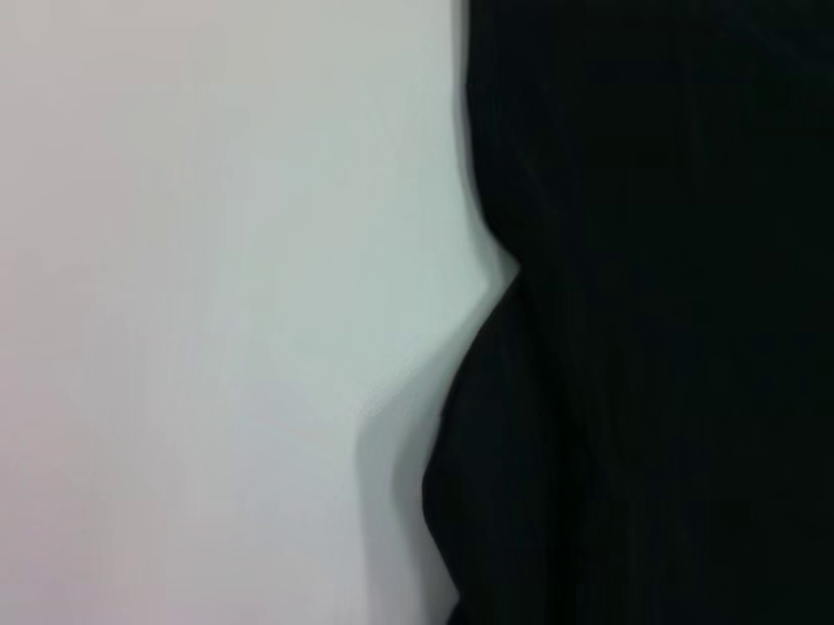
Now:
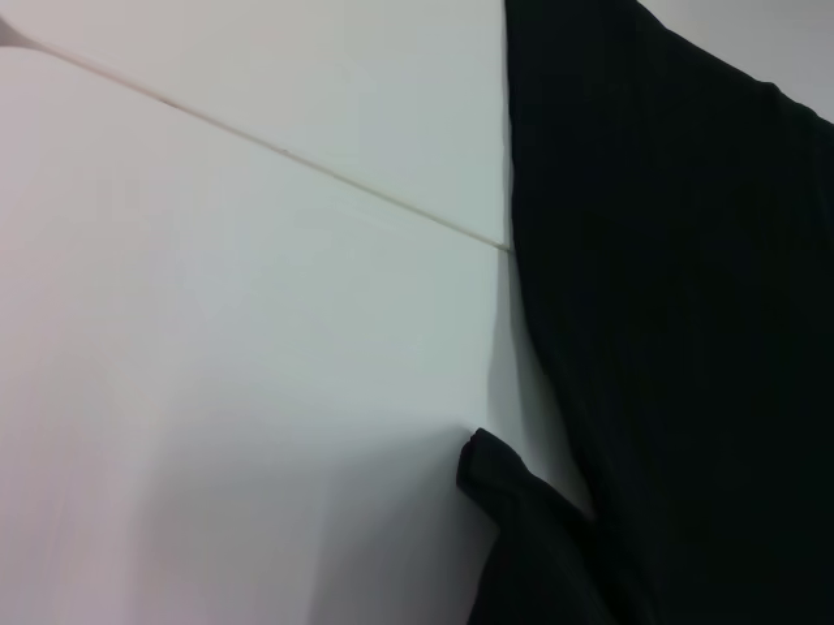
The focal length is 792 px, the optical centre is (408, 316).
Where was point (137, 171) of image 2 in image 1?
out of view
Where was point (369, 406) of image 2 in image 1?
[254, 168]
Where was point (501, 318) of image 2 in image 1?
[443, 73]
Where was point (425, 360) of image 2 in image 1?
[337, 116]
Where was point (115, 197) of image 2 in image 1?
out of view
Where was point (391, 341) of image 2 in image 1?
[290, 90]
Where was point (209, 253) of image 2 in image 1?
out of view
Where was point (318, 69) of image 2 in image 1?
out of view
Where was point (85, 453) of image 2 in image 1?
out of view
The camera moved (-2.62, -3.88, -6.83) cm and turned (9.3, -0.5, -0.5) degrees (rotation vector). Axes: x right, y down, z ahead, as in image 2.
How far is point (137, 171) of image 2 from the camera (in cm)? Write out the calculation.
Match in image 1: out of view, so can't triangulate
Depth ≈ 29.9 cm
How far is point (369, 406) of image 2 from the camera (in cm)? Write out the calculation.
Match in image 1: (254, 168)
Lens distortion: small
With the camera's turn undone = (254, 168) rotated by (-9.3, 0.5, 0.5) degrees = (264, 297)
Parallax in y = 297 - 406 = -109 px
Pixels from centre = 297 - 316 = -19 px
Depth = (focal length × move down - pixels from centre × move ahead) / parallax = (792 × (-3.88) - (-19) × (-6.83)) / (-109) = (-3072.96 - 129.77) / (-109) = -3202.73 / (-109) = 29.4 cm
